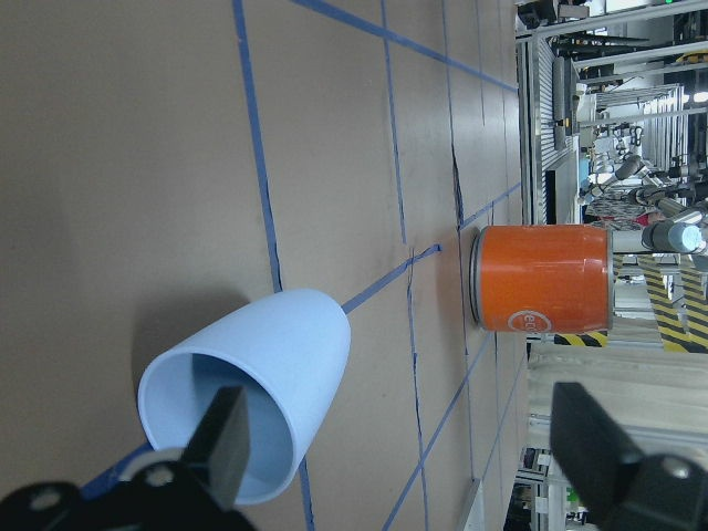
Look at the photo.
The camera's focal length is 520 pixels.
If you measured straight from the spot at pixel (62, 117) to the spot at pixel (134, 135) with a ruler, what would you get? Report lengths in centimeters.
3.5 cm
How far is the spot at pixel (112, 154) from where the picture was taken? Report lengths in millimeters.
222 mm
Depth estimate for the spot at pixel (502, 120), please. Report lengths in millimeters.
1116 mm
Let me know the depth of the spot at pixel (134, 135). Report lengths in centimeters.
23.3 cm
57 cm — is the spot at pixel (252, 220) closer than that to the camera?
yes
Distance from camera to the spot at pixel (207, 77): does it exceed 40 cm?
no
